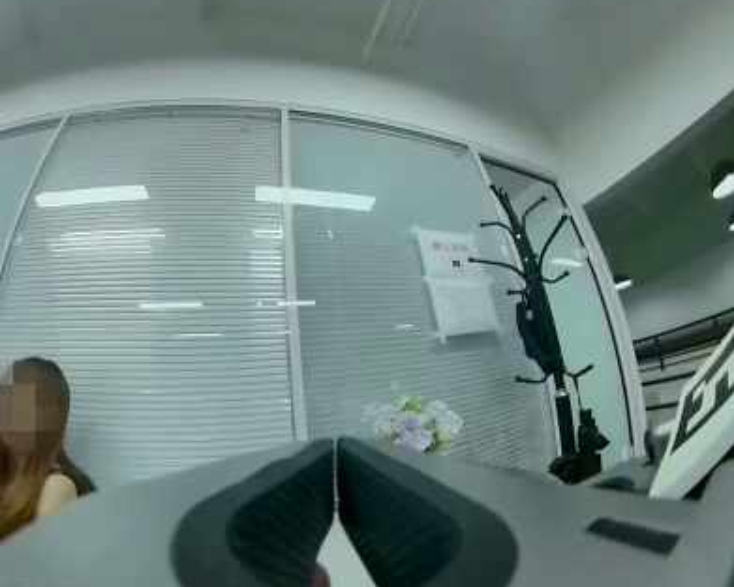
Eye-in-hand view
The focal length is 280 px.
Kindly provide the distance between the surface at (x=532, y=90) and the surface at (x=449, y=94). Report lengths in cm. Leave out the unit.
94.9

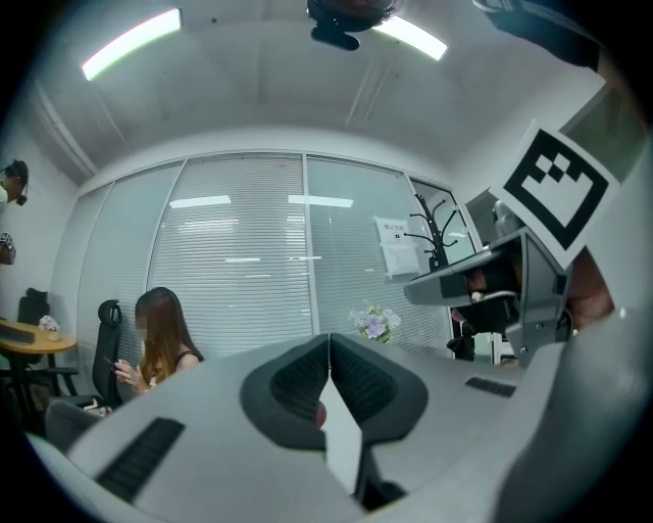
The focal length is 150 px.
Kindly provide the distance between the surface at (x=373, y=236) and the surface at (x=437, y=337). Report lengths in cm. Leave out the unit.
92.8

